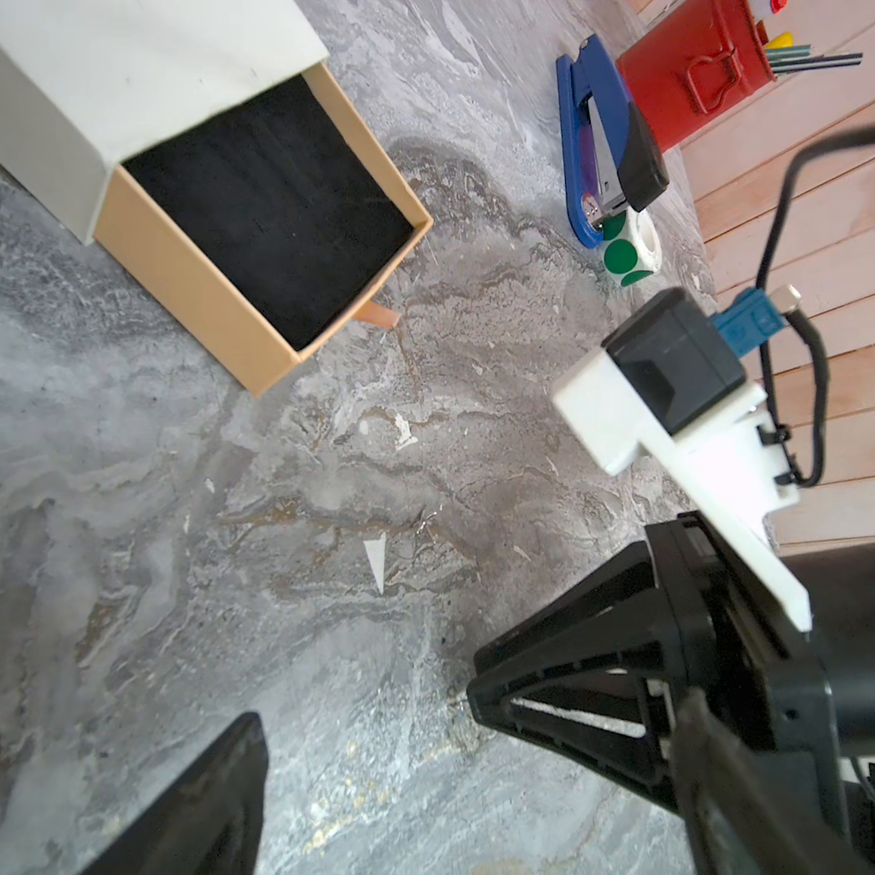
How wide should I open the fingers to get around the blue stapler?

Somewhere near 0.058 meters.

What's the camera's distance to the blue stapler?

Around 0.331 meters.

